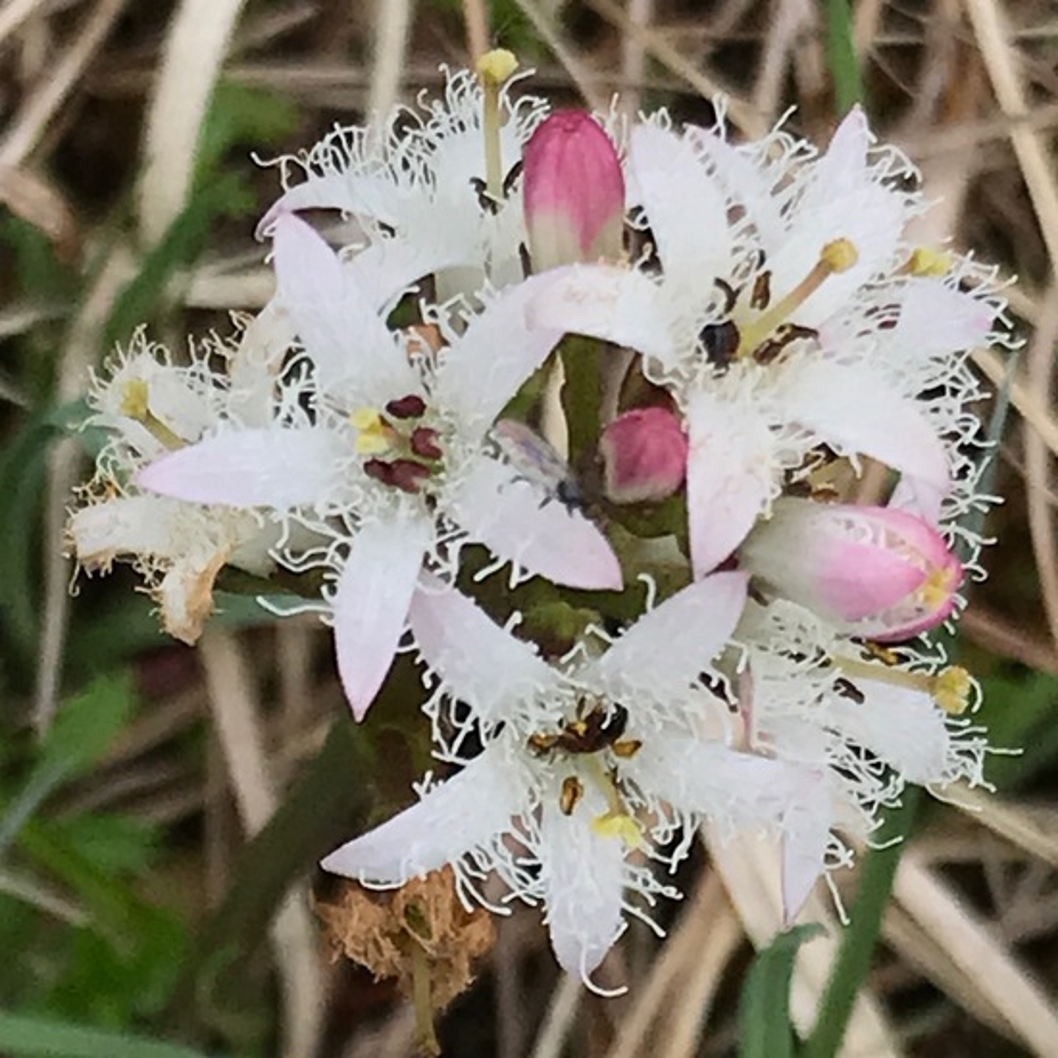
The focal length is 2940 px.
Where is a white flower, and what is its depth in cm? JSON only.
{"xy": [581, 766], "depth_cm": 11.6}
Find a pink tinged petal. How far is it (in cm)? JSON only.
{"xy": [376, 603], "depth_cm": 10.6}
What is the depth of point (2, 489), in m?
0.14
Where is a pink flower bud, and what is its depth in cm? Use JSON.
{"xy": [856, 566], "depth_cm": 10.7}
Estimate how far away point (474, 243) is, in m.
0.12
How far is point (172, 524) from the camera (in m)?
0.12
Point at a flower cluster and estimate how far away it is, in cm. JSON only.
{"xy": [603, 476], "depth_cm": 11.1}
